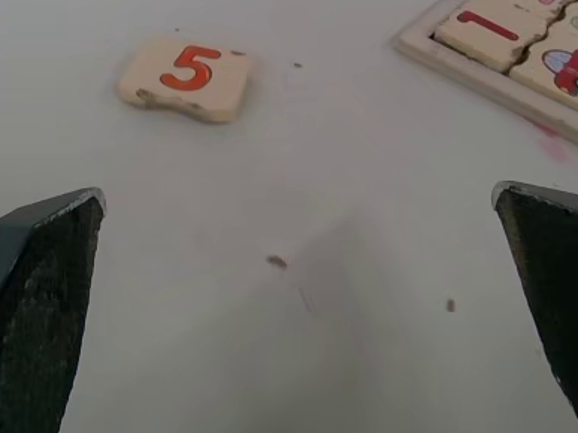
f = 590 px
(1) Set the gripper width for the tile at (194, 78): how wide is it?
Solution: roughly 36 mm
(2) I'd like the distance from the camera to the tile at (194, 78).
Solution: roughly 170 mm
